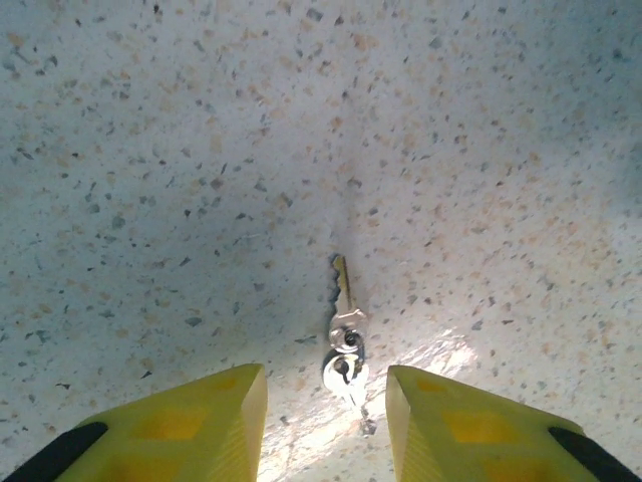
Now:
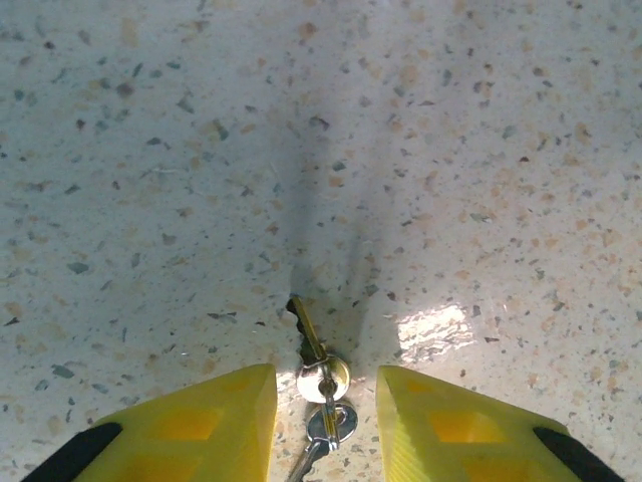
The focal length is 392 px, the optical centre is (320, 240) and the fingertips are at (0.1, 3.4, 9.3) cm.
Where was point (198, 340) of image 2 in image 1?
[289, 364]
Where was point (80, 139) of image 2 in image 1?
[188, 223]
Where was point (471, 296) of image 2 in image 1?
[485, 290]
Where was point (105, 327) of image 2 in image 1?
[218, 366]
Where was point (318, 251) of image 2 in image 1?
[369, 276]
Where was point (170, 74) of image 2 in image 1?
[246, 167]
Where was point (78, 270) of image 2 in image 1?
[194, 323]
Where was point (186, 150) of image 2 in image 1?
[264, 218]
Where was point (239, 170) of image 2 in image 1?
[303, 226]
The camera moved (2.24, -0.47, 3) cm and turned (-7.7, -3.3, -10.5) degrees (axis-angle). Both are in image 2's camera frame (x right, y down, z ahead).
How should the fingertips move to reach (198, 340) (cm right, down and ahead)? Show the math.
Same point in image 1: (289, 364)
Lens distortion: small
With the camera's turn undone = (289, 364) rotated by (7.7, 3.3, 10.5) degrees = (296, 303)
Disparity in x = 296 − 198 = 98 px
Pixels from centre = 296 − 320 = -24 px
Depth = (focal length × move right − pixels from centre × move ahead) ÷ disparity = (392 × 2.24 − (-24) × 3) ÷ 98 = (878.08 − (-72)) ÷ 98 = 950.08 ÷ 98 = 9.7 cm
Right of the camera = (x − centre x) × depth ÷ focal length = (198 − 320) × 9.7 ÷ 392 = -3.0 cm
Down from the camera = (y − centre y) × depth ÷ focal length = (340 − 240) × 9.7 ÷ 392 = 2.5 cm
From the fingertips = (right, down, depth) − fingertips = (-3.0, 2.5, 9.7) − (0.1, 3.4, 9.3) = (-3.1, -0.9, 0.4) cm
Would closing now pinch that exact spot? maybe
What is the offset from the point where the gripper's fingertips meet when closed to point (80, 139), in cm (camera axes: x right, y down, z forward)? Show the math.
Same point in image 1: (188, 223)
Lens distortion: small
With the camera's turn undone = (188, 223) rotated by (7.7, 3.3, 10.5) degrees = (220, 149)
Disparity in x = 220 − 80 = 140 px
Pixels from centre = 220 − 320 = -100 px
Depth = (focal length × move right − pixels from centre × move ahead) ÷ disparity = (392 × 2.24 − (-100) × 3) ÷ 140 = (878.08 − (-300)) ÷ 140 = 1178.08 ÷ 140 = 8.4 cm
Right of the camera = (x − centre x) × depth ÷ focal length = (80 − 320) × 8.4 ÷ 392 = -5.1 cm
Down from the camera = (y − centre y) × depth ÷ focal length = (139 − 240) × 8.4 ÷ 392 = -2.2 cm
From the fingertips = (right, down, depth) − fingertips = (-5.1, -2.2, 8.4) − (0.1, 3.4, 9.3) = (-5.2, -5.6, -0.9) cm
Would closing now pinch that exact spot? no
